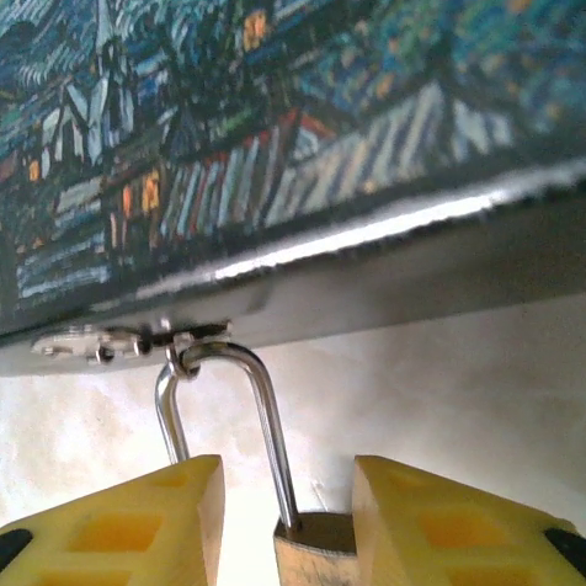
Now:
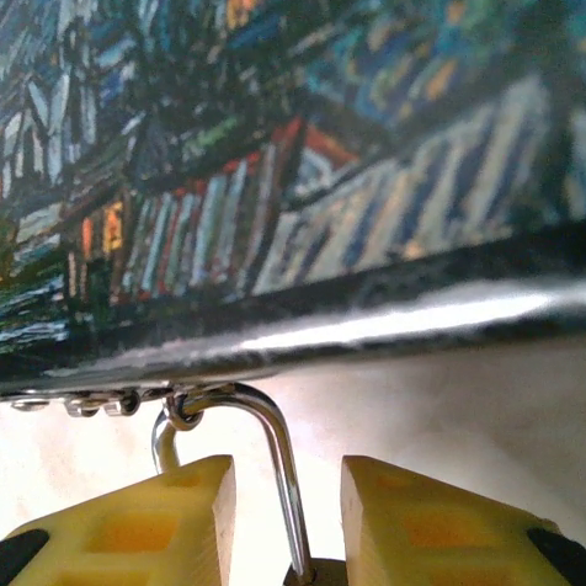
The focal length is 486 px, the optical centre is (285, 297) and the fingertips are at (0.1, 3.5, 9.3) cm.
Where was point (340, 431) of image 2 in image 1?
[313, 401]
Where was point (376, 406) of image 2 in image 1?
[343, 378]
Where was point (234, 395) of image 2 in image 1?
[226, 351]
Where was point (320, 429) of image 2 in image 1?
[296, 400]
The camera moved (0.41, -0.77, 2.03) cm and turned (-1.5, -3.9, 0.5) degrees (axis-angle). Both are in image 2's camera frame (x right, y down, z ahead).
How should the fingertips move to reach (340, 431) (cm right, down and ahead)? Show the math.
In image 1: (313, 401)
Lens distortion: small
With the camera's turn undone = (313, 401) rotated by (1.5, 3.9, -0.5) degrees = (347, 388)
Parallax in y = 388 - 431 = -43 px
Pixels from centre = 388 - 297 = 91 px
Depth = (focal length * move down - pixels from centre * move ahead) / parallax = (486 * (-0.77) - 91 * 2.03) / (-43) = (-374.22 - 184.73) / (-43) = -558.95 / (-43) = 13.0 cm
Right of the camera = (x - centre x) * depth / focal length = (340 - 285) * 13.0 / 486 = 1.5 cm
Down from the camera = (y - centre y) * depth / focal length = (431 - 297) * 13.0 / 486 = 3.6 cm
Offset = (right, down, depth) - fingertips = (1.5, 3.6, 13.0) - (0.1, 3.5, 9.3) = (1.4, 0.1, 3.7) cm
Is that point where the fingertips would close? no
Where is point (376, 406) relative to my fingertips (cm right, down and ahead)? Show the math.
In image 1: (343, 378)
Lens distortion: small
With the camera's turn undone = (343, 378) rotated by (1.5, 3.9, -0.5) degrees = (377, 365)
Parallax in y = 365 - 406 = -41 px
Pixels from centre = 365 - 297 = 68 px
Depth = (focal length * move down - pixels from centre * move ahead) / parallax = (486 * (-0.77) - 68 * 2.03) / (-41) = (-374.22 - 138.04) / (-41) = -512.26 / (-41) = 12.5 cm
Right of the camera = (x - centre x) * depth / focal length = (376 - 285) * 12.5 / 486 = 2.3 cm
Down from the camera = (y - centre y) * depth / focal length = (406 - 297) * 12.5 / 486 = 2.8 cm
Offset = (right, down, depth) - fingertips = (2.3, 2.8, 12.5) - (0.1, 3.5, 9.3) = (2.2, -0.7, 3.2) cm
Is that point where the fingertips would close? no
